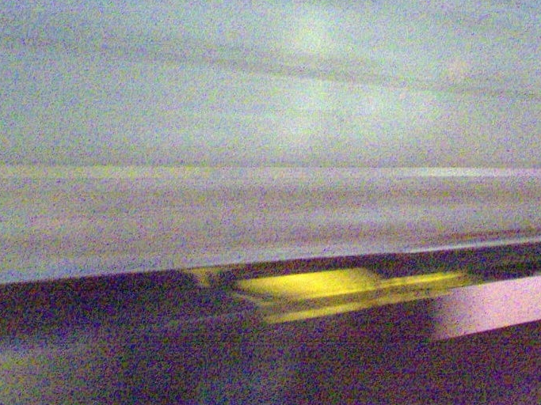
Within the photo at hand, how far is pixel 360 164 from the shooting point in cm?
408

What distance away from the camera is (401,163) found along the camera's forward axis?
4286 millimetres

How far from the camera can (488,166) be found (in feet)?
15.5

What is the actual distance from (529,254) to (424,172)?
2.05 metres

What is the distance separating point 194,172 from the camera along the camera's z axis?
11.2ft

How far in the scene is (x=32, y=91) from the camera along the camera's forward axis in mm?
3049

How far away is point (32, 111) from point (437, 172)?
2.31 m

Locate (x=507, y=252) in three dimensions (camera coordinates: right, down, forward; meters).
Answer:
(1.73, 0.35, 5.79)

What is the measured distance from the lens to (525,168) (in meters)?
4.97

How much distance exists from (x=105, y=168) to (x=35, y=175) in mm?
268

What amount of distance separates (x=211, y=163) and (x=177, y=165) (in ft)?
0.65

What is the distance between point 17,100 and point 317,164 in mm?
1507

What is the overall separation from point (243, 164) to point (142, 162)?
0.53 meters

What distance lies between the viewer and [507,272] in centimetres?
827

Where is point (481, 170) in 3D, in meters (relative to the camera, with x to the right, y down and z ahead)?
(1.27, -0.19, 4.69)

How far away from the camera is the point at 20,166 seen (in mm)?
2888

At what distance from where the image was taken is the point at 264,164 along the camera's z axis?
145 inches

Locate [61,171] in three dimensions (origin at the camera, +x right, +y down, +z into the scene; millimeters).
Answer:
(-796, -120, 3004)
